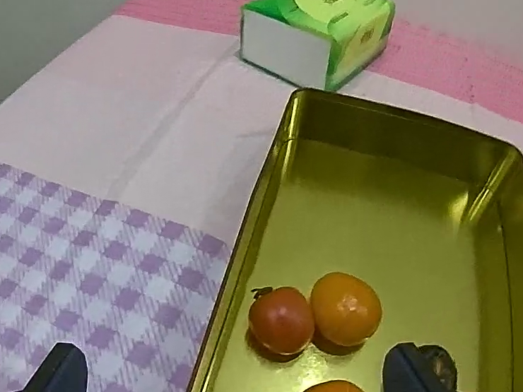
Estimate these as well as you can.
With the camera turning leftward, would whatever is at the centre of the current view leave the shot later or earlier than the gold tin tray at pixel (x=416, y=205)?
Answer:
Later.
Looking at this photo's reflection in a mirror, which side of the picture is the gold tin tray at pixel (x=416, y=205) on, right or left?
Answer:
Left.
